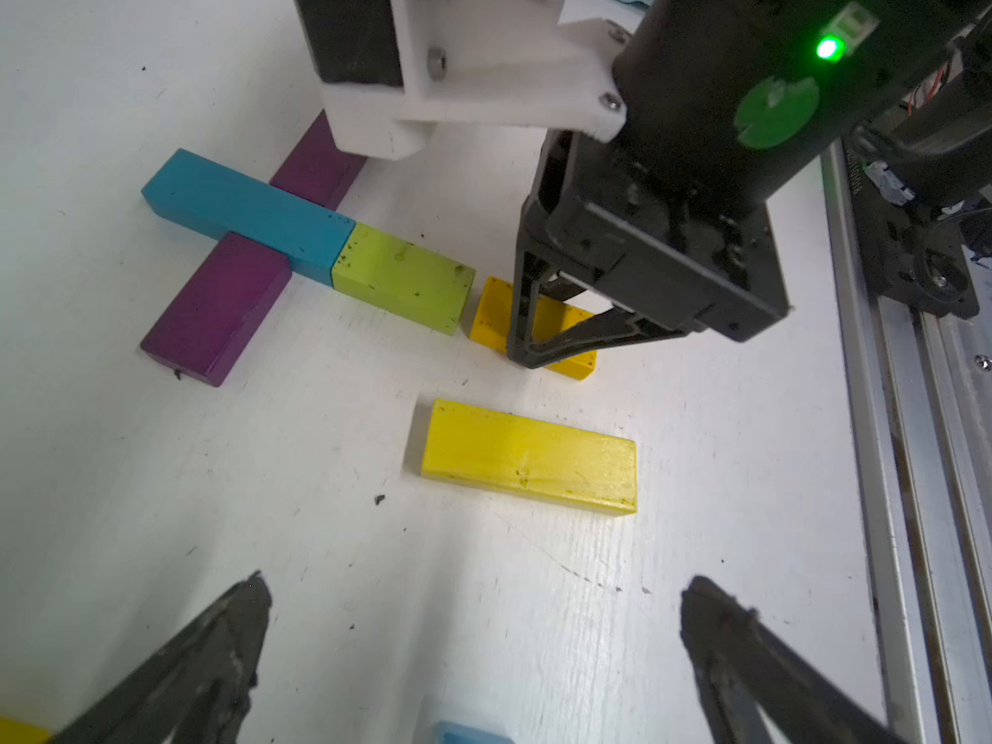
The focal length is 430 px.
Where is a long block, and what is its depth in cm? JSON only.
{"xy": [386, 272], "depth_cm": 19.5}
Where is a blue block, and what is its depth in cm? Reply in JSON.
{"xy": [197, 193], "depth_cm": 19.3}
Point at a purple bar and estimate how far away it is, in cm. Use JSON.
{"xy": [318, 171], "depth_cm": 21.3}
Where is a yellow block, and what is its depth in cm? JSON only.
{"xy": [490, 450], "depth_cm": 17.4}
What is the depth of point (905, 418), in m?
0.23
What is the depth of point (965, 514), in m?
0.22
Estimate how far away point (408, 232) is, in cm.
22.4
